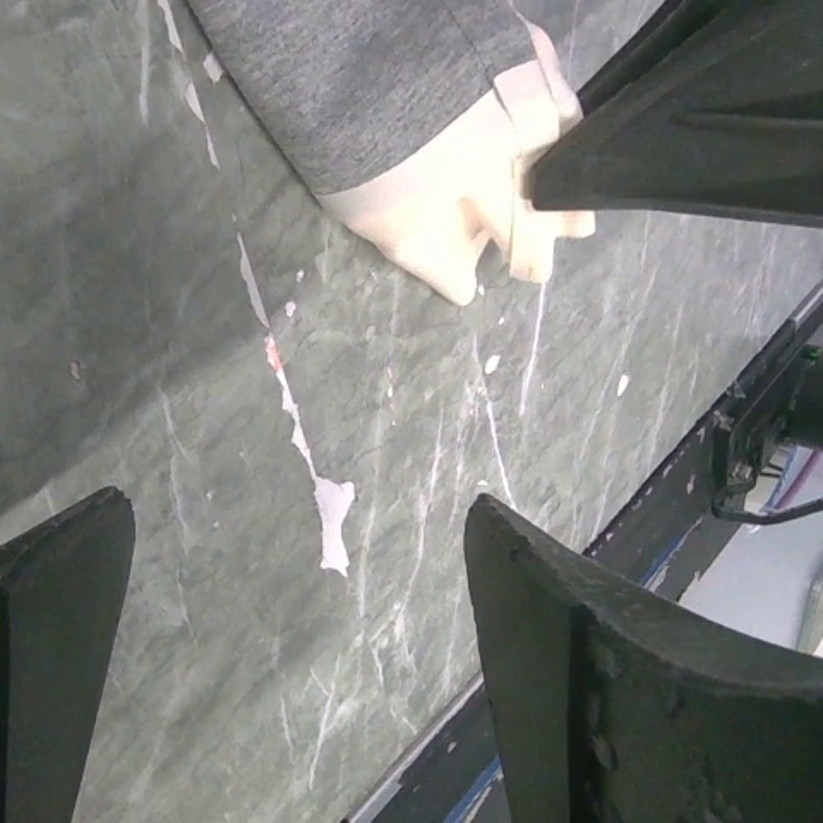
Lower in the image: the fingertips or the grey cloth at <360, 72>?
The fingertips.
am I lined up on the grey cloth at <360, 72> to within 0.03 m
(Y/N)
N.
